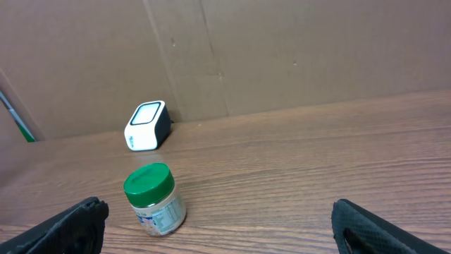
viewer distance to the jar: 0.291 m
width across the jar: 0.061 m
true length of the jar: 0.102 m
